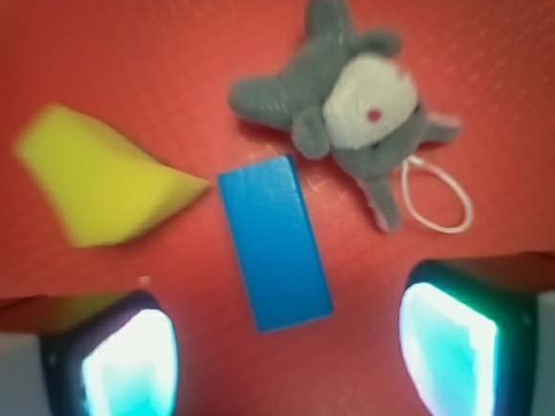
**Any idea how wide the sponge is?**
About 6 cm, judging by the image.

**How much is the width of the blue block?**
Approximately 3 cm.

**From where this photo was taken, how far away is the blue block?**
Estimated at 11 cm.

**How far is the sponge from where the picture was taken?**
It's roughly 10 cm from the lens.

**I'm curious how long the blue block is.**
Around 6 cm long.

